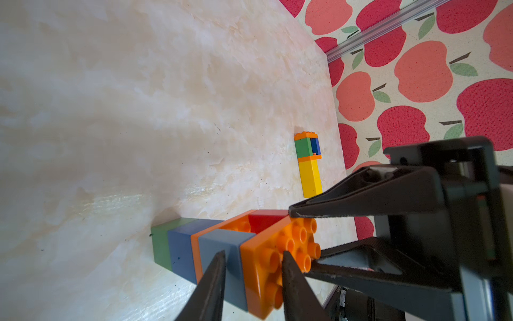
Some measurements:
- Left or right: which way must the jaws travel to line up with the orange brick at (289, 235)?
= right
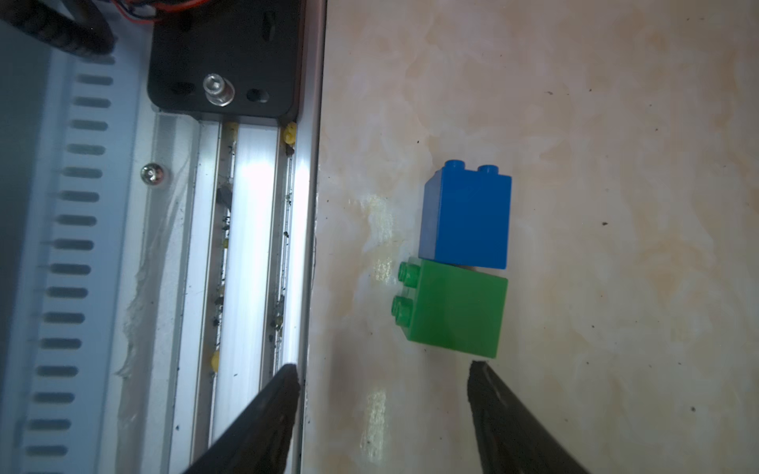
- Left or right: which way must the jaws travel to line up with the green square studded brick at (449, 303)?
= right
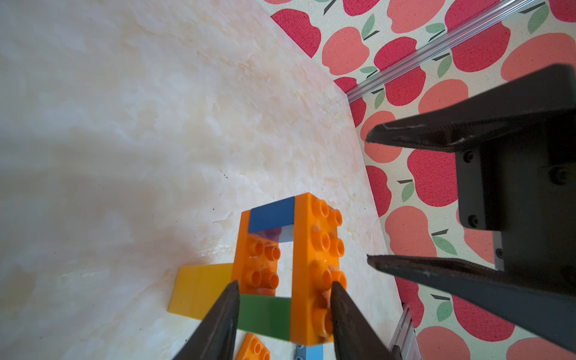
- Left or right: which way must the jaws travel to line up with the yellow brick at (201, 284)?
= left
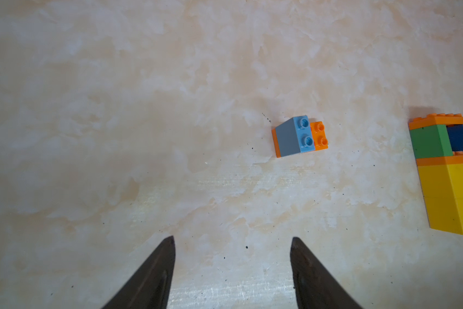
- Left or right: which way must the jaws travel to line up with the green brick at (431, 142)?
= right
